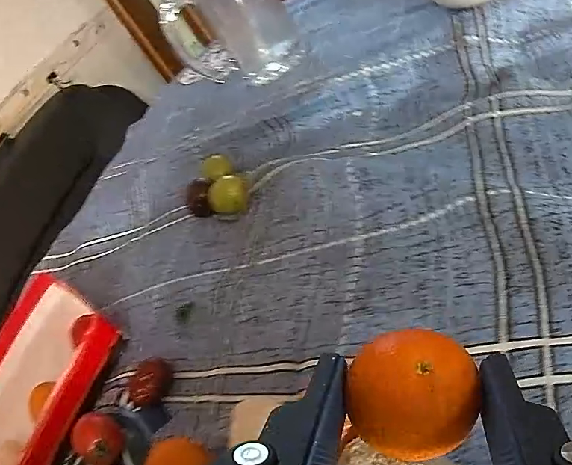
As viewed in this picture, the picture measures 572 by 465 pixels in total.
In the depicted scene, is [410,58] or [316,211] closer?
[316,211]

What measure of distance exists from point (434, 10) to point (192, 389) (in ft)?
1.218

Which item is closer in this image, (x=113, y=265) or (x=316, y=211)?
(x=316, y=211)

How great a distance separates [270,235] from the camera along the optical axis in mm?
276

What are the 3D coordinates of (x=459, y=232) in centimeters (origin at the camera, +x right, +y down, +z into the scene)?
(7.6, 0.0, 19.1)

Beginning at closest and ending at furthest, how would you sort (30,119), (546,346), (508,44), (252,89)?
(546,346)
(508,44)
(252,89)
(30,119)

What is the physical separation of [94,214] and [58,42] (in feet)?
4.397

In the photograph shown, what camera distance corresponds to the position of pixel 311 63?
436 millimetres

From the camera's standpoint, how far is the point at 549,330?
139 millimetres

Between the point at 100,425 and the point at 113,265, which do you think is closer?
the point at 100,425

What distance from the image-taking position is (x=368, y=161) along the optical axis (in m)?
0.266

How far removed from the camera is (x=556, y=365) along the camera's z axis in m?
0.129

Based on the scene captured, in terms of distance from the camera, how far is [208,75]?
0.607m

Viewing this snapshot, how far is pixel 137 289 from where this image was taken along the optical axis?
336 millimetres

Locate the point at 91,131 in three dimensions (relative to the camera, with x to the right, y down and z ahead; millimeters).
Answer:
(-604, -296, 1286)

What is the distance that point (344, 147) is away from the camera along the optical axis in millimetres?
291

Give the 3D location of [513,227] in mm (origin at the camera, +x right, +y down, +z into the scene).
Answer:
(93, -2, 173)

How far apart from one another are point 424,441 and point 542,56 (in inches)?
9.72

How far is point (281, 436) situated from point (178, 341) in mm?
189

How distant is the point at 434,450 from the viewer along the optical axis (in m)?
0.098

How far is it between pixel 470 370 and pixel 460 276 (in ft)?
0.268

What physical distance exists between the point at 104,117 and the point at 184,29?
99.3 cm

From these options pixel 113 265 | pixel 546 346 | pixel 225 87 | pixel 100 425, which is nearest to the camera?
pixel 546 346
